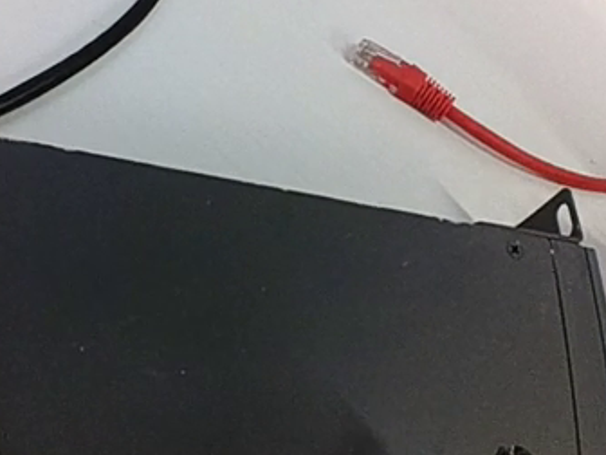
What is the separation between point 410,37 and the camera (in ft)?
0.852

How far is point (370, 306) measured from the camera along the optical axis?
147mm

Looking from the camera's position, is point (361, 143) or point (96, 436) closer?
point (96, 436)

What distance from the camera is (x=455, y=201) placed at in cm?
22.5

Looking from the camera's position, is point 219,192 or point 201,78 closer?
point 219,192

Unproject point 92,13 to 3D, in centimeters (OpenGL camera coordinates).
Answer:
(-7.6, 7.8, -20.7)

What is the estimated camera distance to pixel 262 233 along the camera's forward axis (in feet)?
0.470

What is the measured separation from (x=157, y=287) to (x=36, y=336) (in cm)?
2.8

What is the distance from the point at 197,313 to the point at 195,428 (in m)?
0.025

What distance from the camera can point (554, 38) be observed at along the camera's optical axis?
0.304 meters

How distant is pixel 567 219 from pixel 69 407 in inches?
8.15

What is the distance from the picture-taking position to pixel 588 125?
27.9 centimetres

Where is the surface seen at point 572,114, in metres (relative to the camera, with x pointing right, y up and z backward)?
(0.132, 0.052, -0.278)

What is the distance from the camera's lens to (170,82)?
204mm

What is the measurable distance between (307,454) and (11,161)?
9.1cm

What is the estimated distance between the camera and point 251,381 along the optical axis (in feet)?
0.412

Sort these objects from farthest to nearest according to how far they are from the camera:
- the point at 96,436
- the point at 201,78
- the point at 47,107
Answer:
1. the point at 201,78
2. the point at 47,107
3. the point at 96,436

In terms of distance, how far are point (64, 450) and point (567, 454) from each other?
0.127 meters

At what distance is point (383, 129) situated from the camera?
0.749ft

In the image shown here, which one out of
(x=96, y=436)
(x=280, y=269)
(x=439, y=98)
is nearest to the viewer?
(x=96, y=436)

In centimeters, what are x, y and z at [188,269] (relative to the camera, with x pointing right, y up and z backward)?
(-2.5, -0.9, -13.2)

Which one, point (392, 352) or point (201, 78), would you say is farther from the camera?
point (201, 78)

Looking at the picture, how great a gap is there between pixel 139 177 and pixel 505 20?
23.1 centimetres
